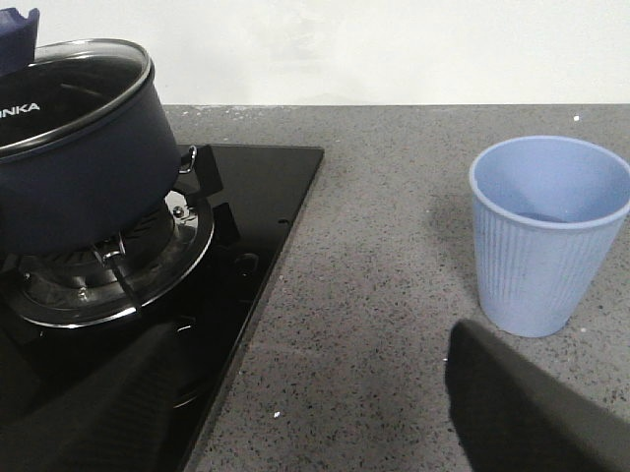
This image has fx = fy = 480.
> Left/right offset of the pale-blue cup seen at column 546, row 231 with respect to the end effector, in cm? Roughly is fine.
11 centimetres to the right.
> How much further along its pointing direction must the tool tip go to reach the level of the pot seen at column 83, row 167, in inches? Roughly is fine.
8 inches.
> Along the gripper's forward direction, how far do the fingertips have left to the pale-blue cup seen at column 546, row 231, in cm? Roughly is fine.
11 centimetres.
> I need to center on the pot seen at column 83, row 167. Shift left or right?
Left.
